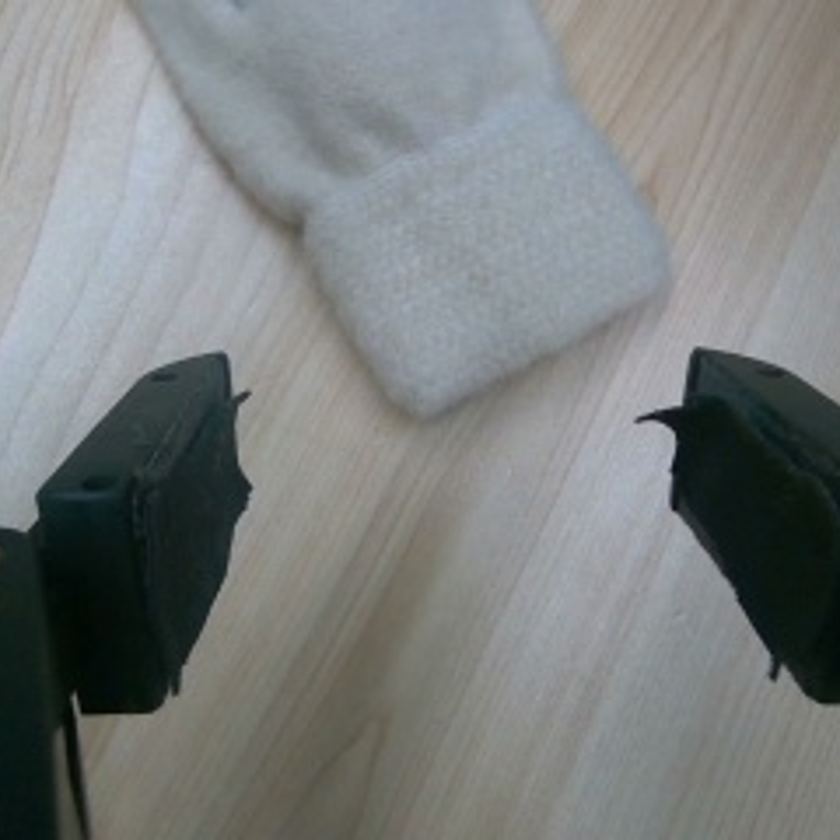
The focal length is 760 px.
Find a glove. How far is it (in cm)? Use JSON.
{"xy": [390, 120], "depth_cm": 16.8}
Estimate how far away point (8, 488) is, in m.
0.16
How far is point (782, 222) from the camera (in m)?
0.19
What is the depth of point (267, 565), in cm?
16.4
